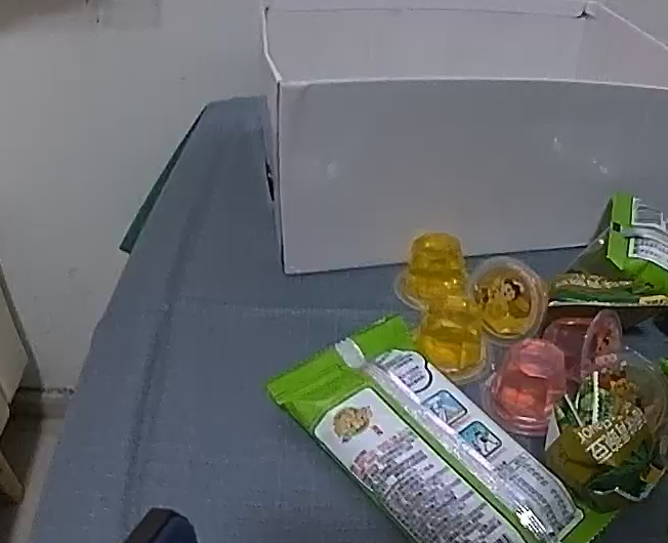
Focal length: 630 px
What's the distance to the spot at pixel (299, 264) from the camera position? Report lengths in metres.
0.367 m
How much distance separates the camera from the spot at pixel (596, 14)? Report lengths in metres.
0.481 m
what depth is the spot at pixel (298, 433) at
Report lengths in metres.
0.283 m
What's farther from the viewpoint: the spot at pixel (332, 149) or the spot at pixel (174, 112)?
the spot at pixel (174, 112)
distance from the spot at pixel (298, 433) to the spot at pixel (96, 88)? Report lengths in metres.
0.541 m
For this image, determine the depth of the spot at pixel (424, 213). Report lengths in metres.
0.359 m
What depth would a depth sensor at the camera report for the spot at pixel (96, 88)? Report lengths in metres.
0.665 m
